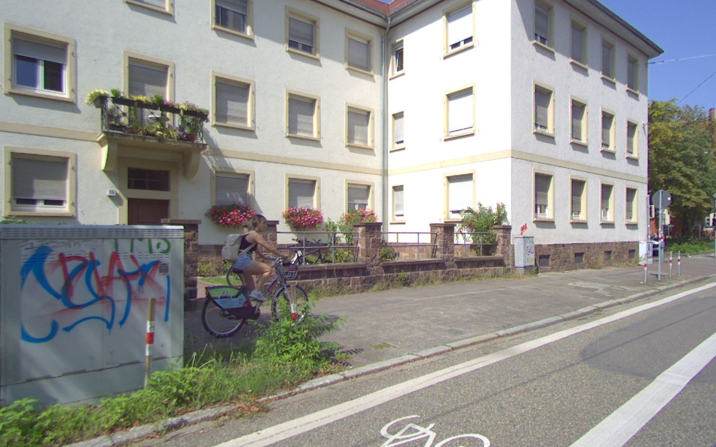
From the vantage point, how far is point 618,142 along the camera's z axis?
20.0 meters

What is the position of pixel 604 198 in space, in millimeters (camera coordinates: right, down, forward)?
(10504, -1014, 19238)

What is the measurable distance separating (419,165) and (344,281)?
8906 mm

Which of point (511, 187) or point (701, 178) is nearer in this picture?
point (511, 187)

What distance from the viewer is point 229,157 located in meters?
15.0

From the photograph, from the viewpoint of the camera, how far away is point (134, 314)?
7.47 meters

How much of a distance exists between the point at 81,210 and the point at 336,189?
8.70 meters

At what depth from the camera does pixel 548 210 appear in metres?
16.6

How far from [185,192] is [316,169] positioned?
4997 millimetres

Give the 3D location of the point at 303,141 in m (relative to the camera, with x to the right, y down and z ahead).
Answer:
(-2.03, -2.95, 16.77)

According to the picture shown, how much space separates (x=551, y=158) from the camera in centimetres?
1639

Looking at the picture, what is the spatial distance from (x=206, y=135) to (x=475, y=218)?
30.9 feet

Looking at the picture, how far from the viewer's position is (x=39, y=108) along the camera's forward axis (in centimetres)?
1172

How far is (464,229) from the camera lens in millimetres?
16294

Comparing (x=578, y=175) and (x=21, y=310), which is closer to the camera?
(x=21, y=310)

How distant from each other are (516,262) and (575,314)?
20.0 ft

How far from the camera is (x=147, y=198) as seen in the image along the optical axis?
13332mm

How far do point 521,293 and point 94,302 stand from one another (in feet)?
30.4

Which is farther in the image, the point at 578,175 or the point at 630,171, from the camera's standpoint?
the point at 630,171

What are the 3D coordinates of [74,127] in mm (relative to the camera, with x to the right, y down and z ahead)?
(-7675, -2515, 12199)

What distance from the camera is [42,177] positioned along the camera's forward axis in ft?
38.9

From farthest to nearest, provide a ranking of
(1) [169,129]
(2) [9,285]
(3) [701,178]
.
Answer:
(3) [701,178] → (1) [169,129] → (2) [9,285]

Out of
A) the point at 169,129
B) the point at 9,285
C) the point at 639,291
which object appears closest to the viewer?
the point at 9,285
